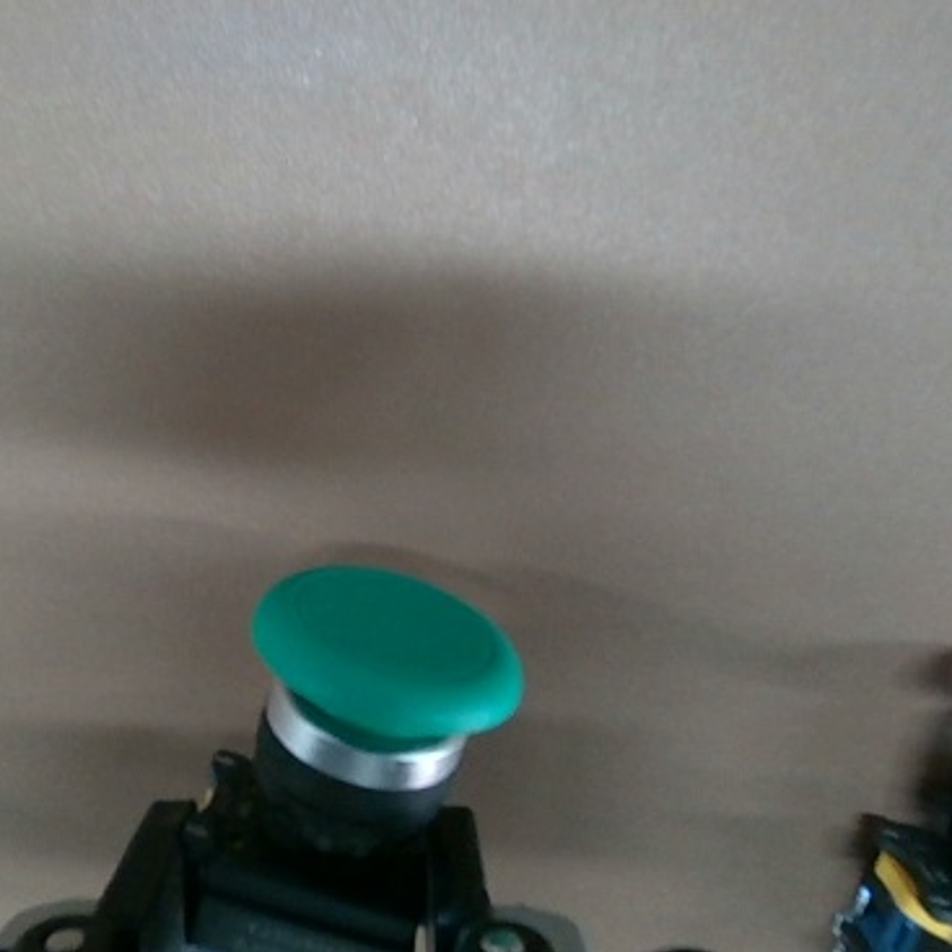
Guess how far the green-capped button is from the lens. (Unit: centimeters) 14.2 cm.
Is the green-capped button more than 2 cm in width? Yes.
